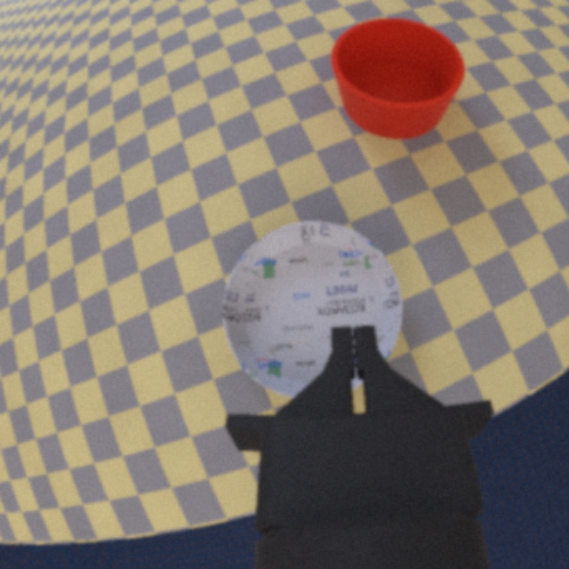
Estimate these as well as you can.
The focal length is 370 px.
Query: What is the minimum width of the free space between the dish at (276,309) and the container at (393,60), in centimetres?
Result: about 8 centimetres
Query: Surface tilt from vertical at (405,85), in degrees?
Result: about 90°
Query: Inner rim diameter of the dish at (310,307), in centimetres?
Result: about 10 centimetres
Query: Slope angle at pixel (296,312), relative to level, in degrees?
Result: about 0°
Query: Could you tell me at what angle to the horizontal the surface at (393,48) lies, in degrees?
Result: about 82°
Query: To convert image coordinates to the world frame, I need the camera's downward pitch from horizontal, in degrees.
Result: about 74°
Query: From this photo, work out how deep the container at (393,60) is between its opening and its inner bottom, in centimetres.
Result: about 4 centimetres
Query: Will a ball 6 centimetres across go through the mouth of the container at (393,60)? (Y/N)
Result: Y
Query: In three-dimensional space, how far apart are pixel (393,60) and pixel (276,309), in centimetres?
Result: about 22 centimetres
